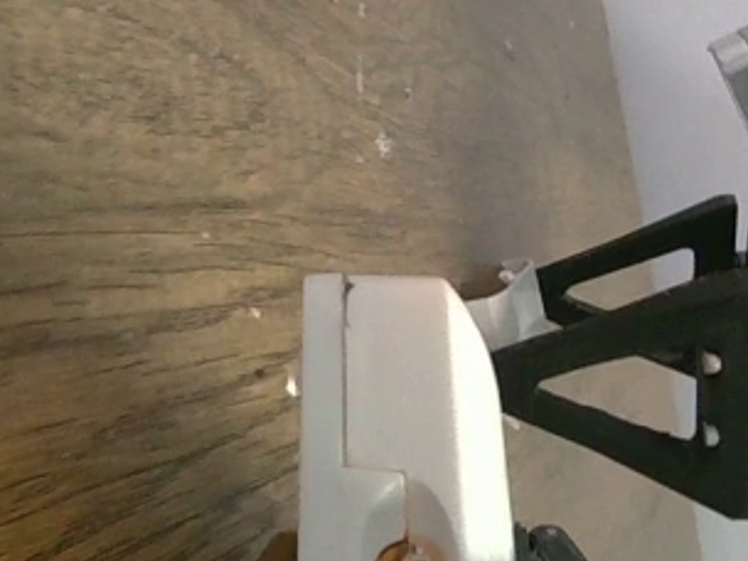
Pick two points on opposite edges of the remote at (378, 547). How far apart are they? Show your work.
Real span ~ 1.9 cm
Edge pixels: (298, 547), (513, 547)
Span in the image = 513 - 298 = 215 px
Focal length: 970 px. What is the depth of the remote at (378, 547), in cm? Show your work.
Distance = focal length * real span / span in the image = 970 * 1.9 / 215 = 8.6 cm
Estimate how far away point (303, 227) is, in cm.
19.9
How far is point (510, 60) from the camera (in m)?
0.403
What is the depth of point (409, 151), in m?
0.267
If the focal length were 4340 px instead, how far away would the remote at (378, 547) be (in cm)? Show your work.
Distance = focal length * real span / span in the image = 4340 * 1.9 / 215 = 38.4 cm
